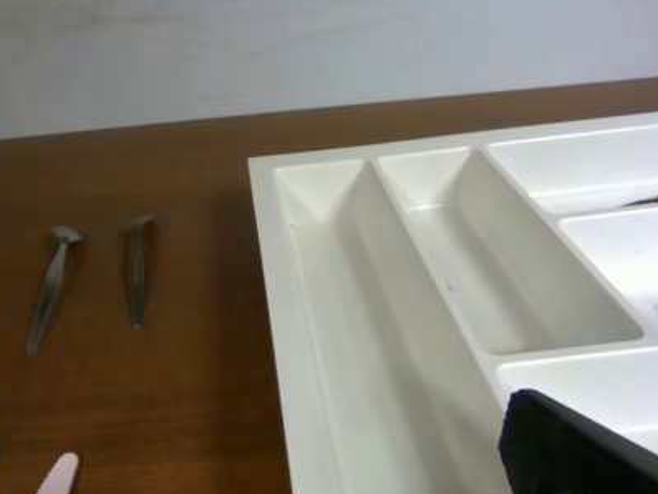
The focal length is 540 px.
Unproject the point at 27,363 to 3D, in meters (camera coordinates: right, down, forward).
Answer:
(-0.187, 0.073, 0.312)

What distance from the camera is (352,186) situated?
41.8 cm

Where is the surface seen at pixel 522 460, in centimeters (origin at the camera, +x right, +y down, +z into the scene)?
(3.2, 3.5, 9.6)

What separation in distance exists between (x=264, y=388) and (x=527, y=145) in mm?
271

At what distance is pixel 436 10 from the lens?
0.571 meters

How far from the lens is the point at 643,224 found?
1.194 feet

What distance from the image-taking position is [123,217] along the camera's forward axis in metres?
0.438

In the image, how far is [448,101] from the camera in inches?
23.96

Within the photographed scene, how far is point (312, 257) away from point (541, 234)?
15.1cm

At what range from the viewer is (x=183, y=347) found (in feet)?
1.067

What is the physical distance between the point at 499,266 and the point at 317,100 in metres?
0.309

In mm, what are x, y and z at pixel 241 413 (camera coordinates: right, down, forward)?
(-48, 90, 290)

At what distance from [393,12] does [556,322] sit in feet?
1.228

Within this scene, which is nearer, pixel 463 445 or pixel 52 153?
pixel 463 445

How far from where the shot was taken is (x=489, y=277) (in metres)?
0.381

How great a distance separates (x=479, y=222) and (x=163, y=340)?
242 millimetres

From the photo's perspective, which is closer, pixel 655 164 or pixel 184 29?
pixel 655 164

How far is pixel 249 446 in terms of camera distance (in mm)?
274

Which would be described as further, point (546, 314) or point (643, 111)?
point (643, 111)

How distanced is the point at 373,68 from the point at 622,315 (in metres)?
0.394

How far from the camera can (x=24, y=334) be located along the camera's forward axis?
33.1 cm

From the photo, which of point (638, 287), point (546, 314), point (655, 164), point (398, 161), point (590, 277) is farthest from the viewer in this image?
point (655, 164)

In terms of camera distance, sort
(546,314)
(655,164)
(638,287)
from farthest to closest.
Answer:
(655,164) → (638,287) → (546,314)
